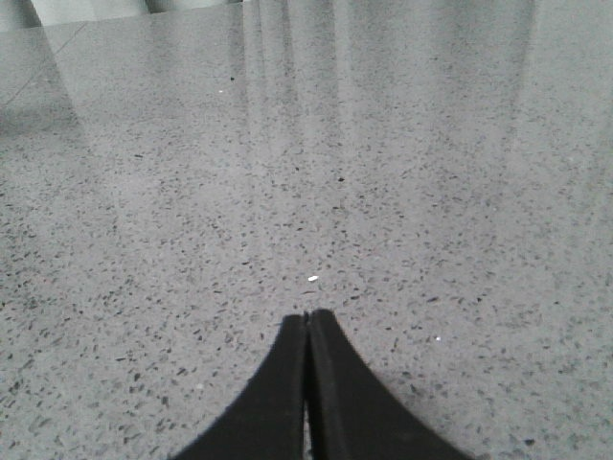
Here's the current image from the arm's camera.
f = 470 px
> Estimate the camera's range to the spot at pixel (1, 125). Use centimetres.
34.0 centimetres, roughly.
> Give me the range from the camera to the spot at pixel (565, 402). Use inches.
Around 5.4 inches.
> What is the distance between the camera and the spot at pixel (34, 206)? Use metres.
The camera is 0.250 metres from the spot at pixel (34, 206).
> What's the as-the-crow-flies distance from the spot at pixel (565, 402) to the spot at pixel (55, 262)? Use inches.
I get 8.1 inches.
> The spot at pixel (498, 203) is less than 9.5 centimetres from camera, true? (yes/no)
no
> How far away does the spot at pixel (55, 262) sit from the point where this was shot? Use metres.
0.211 metres, roughly.
